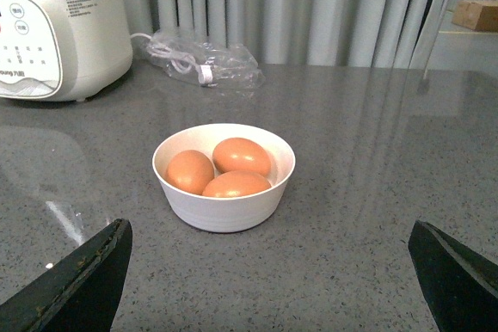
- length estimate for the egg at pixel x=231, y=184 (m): 0.049
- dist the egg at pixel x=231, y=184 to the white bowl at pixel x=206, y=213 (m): 0.029
